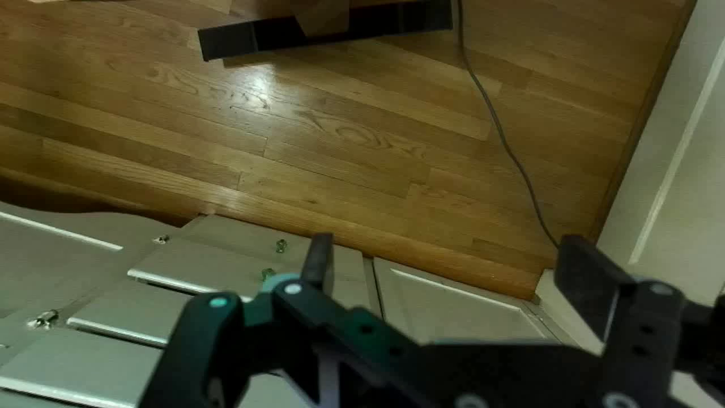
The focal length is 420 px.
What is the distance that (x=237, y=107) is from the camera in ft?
3.771

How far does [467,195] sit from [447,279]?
0.270 m

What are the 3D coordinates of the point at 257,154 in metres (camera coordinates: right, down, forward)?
(-0.307, -0.144, 1.184)

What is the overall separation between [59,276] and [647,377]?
0.842 meters

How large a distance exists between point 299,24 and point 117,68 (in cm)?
51.5

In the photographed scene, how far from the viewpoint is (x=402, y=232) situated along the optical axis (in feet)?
4.168

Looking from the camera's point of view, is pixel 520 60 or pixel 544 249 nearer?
pixel 520 60

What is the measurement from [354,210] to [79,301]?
0.740m

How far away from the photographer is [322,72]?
1.143 meters

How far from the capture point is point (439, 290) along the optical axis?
3.940ft

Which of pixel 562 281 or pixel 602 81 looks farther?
pixel 602 81

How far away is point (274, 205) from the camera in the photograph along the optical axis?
1221mm

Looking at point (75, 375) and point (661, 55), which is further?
point (661, 55)

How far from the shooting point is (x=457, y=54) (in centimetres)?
116.0

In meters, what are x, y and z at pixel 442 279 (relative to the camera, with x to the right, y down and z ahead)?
(0.233, 0.227, 1.271)

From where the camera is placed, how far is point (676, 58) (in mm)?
1191

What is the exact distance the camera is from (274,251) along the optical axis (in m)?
1.050

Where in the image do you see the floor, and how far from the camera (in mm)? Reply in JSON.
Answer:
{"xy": [318, 141], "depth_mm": 1187}
